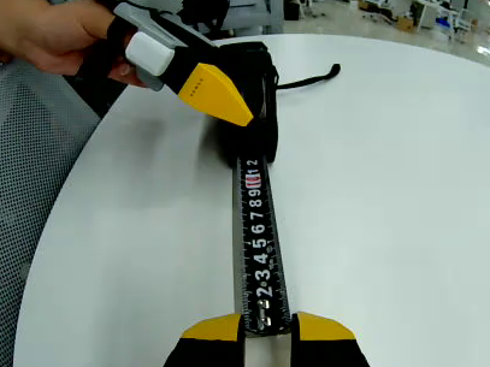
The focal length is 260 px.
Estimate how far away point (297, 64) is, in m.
0.345
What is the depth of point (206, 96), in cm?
15.5
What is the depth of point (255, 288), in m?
0.120
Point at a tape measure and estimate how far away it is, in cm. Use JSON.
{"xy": [264, 307], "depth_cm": 11.2}
